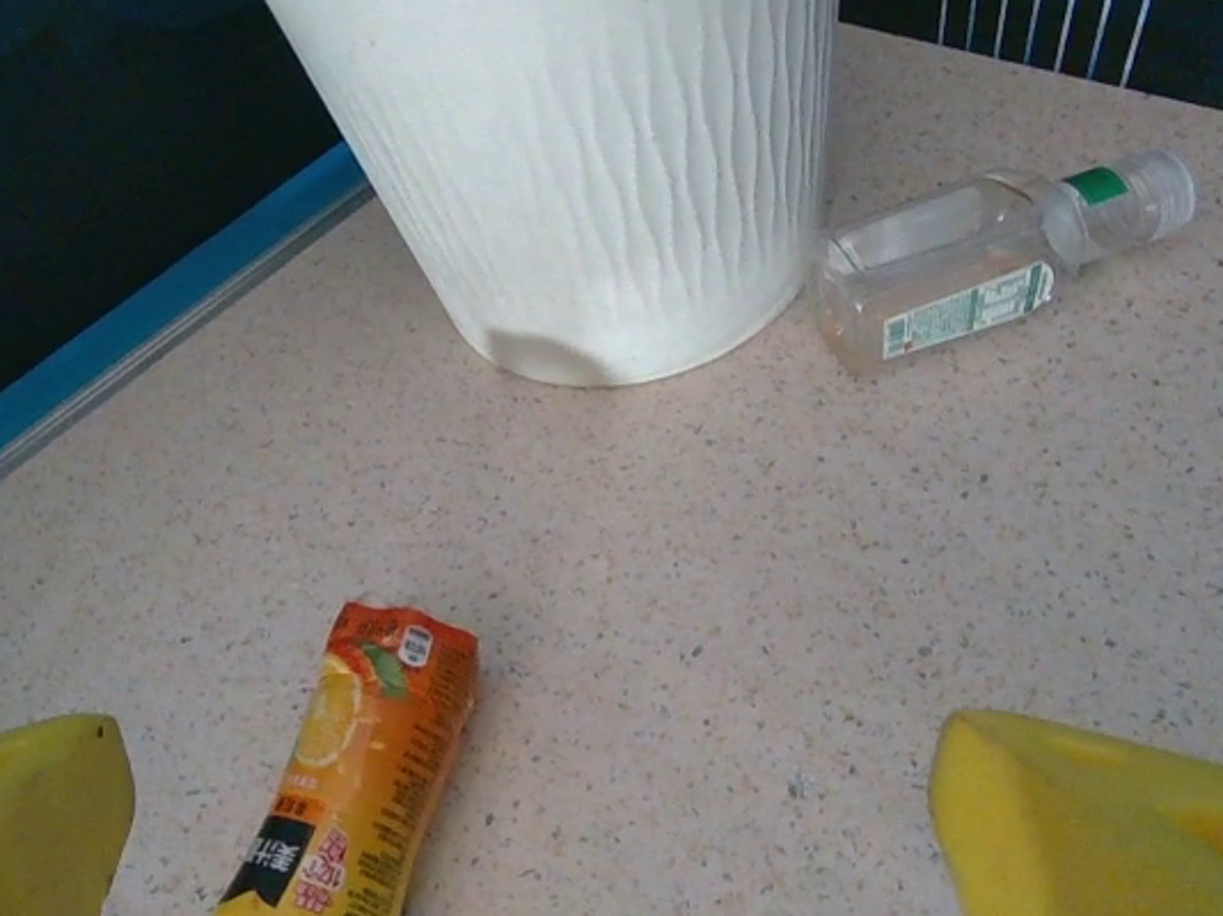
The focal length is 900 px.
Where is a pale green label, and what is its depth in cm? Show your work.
Position in the image: (1011, 296)
Endpoints: (884, 344), (1052, 281)
Apparent span = √((1052 - 884)² + (344 - 281)²) = 179 px
Physical span ≈ 7.7 cm
Distance from the camera = focal length × physical span / apparent span = 900 × 7.7 / 179 = 38.7 cm
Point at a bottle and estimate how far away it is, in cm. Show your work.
Position in the image: (972, 257)
Endpoints: (977, 179), (1028, 312)
Apparent span = √((1028 - 977)² + (312 - 179)²) = 142 px
Physical span ≈ 6.4 cm
Distance from the camera = focal length × physical span / apparent span = 900 × 6.4 / 142 = 40.6 cm
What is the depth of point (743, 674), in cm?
35.2
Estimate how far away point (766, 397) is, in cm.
43.2
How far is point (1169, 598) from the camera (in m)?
0.326
